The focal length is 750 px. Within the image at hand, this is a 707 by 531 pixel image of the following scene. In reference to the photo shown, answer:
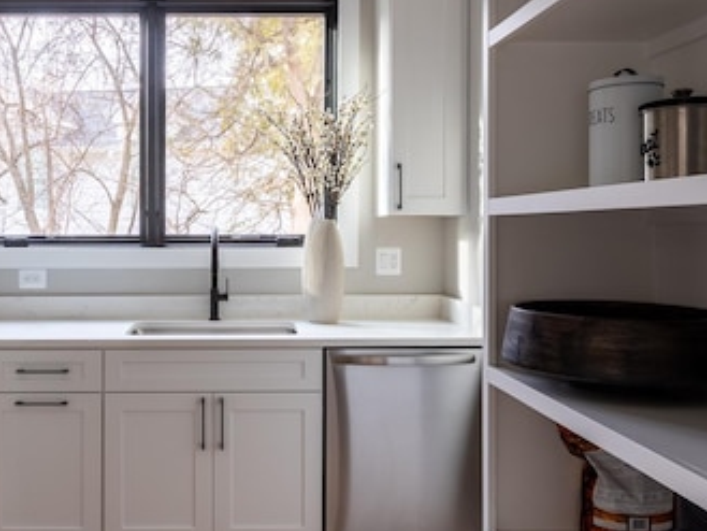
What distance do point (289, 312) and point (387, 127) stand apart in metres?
0.89

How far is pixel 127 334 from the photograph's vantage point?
2.69 m

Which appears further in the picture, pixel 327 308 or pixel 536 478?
pixel 327 308

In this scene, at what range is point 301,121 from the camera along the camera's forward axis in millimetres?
3121

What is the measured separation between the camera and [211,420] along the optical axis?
2631 mm

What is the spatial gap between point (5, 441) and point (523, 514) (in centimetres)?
182

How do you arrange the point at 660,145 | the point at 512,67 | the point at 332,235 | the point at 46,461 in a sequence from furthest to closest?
the point at 332,235 > the point at 46,461 > the point at 512,67 > the point at 660,145

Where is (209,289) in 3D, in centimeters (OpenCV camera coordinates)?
(-63, 10, 322)

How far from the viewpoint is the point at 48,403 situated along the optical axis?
2.52 meters

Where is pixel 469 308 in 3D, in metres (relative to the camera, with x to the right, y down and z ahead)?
(0.43, 0.16, 3.03)

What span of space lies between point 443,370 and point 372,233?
795 mm

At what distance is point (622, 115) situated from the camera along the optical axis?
4.24ft

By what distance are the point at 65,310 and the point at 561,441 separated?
2.24 metres

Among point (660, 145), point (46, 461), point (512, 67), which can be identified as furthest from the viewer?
point (46, 461)

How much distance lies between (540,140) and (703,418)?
57 cm

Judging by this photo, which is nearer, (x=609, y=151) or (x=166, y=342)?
(x=609, y=151)

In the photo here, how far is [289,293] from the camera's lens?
3275 millimetres

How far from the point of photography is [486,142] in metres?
1.49

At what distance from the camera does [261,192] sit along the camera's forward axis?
129 inches

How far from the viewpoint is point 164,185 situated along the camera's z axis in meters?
3.20

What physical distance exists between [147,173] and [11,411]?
1185 mm

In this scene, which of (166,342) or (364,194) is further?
(364,194)

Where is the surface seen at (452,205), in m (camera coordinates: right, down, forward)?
(0.38, -0.24, 3.09)
